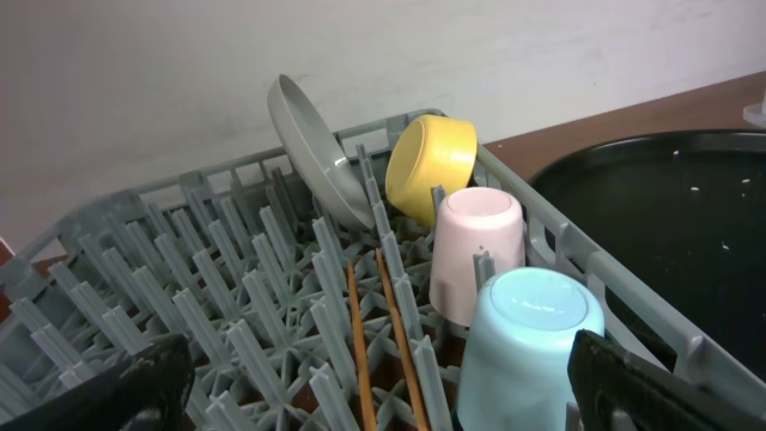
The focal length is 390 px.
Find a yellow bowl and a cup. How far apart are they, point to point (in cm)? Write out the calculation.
Yellow bowl: at (435, 150), depth ≈ 35.4 cm
Cup: at (480, 226), depth ≈ 25.3 cm
Offset across the image ≈ 6.9 cm
Depth offset = 35.4 - 25.3 = 10.1 cm
Distance = sqrt(offset across the image^2 + depth offset^2) = sqrt(6.9^2 + 10.1^2) = 12.2 cm
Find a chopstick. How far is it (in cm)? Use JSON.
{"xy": [363, 366], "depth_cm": 27.6}
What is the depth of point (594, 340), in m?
0.086
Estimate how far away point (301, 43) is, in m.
0.532
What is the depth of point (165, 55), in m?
0.520
